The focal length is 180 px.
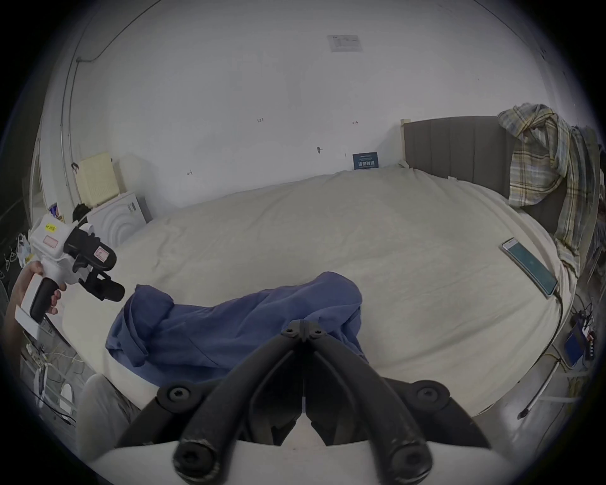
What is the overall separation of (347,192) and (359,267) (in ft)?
1.407

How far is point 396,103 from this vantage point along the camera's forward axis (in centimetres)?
86.5

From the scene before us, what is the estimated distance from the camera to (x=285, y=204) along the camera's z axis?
64.4 centimetres

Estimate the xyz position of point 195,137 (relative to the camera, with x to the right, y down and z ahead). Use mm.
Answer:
(-784, -768, 1006)

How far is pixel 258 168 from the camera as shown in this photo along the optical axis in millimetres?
1136

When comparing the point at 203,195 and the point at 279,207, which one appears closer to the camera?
the point at 279,207

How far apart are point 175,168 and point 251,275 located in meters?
1.373

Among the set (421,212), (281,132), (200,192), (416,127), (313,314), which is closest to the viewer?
(313,314)

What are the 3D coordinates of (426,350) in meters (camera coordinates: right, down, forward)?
(0.134, 0.117, 0.142)

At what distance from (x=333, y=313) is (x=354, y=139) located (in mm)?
1184

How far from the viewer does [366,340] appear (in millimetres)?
177

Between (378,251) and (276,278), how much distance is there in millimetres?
192

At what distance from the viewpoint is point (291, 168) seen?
1136mm

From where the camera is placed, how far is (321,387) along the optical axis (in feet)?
0.217

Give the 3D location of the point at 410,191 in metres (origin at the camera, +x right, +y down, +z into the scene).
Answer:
(0.373, -0.178, 0.535)

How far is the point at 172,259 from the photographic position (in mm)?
440

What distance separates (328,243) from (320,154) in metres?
0.926

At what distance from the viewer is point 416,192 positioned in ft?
1.722

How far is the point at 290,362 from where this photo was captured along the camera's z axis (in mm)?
72

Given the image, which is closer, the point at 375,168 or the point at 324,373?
the point at 324,373

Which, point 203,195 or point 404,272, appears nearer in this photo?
point 404,272

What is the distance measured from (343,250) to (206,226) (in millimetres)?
526

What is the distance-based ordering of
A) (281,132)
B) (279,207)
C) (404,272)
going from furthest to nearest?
(281,132)
(279,207)
(404,272)
